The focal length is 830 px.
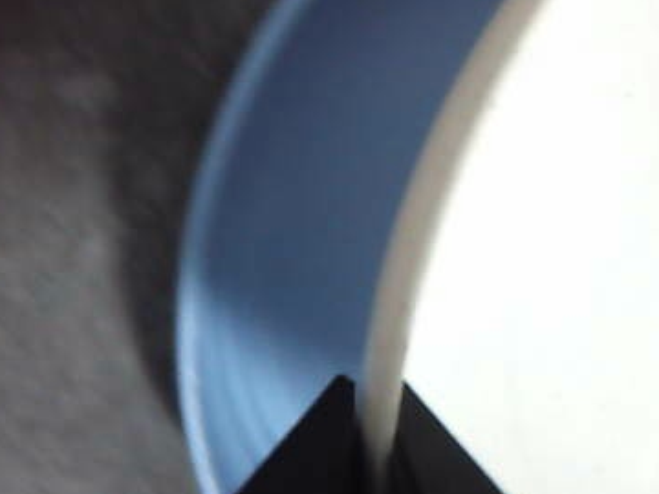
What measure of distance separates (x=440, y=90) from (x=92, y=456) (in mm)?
113

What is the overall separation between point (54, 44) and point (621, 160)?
0.348ft

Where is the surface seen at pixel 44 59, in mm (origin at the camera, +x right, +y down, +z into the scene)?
(-53, -35, 158)

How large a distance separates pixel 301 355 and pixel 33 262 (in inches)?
2.47

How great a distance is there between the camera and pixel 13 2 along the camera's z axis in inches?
6.03

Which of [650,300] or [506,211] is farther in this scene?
[650,300]

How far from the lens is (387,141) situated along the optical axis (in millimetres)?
192

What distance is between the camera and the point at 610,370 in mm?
158

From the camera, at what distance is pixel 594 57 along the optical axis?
0.415ft

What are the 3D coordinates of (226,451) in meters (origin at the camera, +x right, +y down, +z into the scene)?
(-0.023, 0.045, 0.190)

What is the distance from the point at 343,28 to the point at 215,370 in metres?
0.08

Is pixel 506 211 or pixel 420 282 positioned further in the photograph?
pixel 506 211

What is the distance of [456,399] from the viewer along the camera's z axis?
0.14 metres

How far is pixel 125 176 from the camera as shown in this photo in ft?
0.56

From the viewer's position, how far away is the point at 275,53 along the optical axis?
0.17m

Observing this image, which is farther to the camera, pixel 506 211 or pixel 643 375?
pixel 643 375

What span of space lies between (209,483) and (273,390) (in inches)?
0.95

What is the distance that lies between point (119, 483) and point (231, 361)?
0.118ft

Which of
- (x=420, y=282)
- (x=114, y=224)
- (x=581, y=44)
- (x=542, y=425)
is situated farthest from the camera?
(x=114, y=224)

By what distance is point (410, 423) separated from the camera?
10.3cm

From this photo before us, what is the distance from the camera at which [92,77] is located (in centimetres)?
16.3

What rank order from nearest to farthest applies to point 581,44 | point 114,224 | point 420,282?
point 420,282, point 581,44, point 114,224

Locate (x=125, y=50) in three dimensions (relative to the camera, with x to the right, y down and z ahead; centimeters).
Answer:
(-4.0, -3.9, 16.5)
